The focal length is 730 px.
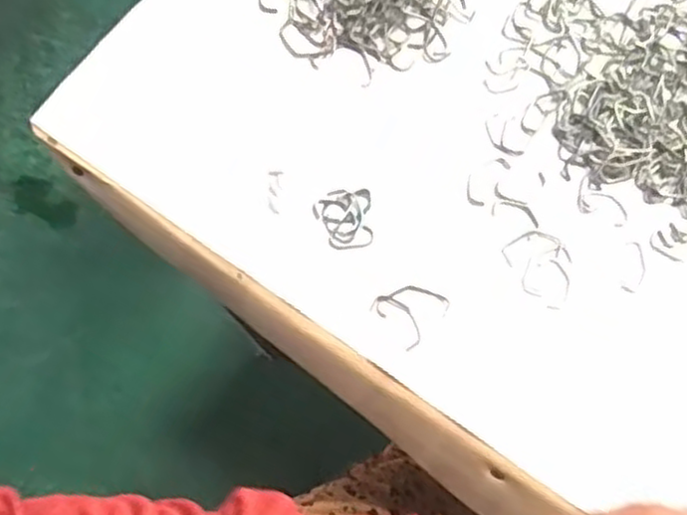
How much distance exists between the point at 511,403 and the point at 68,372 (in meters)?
1.030

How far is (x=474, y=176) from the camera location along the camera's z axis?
1.475ft

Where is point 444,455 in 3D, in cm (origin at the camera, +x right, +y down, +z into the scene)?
(5.9, 11.6, 41.7)

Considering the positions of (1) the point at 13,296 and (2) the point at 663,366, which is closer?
(2) the point at 663,366

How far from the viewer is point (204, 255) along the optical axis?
1.488ft

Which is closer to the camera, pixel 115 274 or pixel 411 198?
pixel 411 198

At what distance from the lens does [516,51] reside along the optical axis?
1.553ft

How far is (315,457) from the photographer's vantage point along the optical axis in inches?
47.31

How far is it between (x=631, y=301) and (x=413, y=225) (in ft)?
0.455

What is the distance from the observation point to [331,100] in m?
0.471

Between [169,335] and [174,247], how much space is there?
0.817 meters

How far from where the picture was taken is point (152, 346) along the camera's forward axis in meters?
1.249

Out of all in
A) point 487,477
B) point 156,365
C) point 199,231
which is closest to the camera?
point 487,477

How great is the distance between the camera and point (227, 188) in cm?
46.1

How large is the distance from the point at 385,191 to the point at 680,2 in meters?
0.235

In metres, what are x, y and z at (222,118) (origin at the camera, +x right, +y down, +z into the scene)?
(-0.074, -0.086, 0.474)

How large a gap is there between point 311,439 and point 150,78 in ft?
2.736

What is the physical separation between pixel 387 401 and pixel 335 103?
18.9 cm

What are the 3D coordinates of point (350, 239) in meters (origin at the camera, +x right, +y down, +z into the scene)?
(0.005, -0.011, 0.444)

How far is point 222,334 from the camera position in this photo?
1216 mm

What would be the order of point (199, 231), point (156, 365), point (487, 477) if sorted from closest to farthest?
point (487, 477), point (199, 231), point (156, 365)

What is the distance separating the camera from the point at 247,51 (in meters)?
0.484
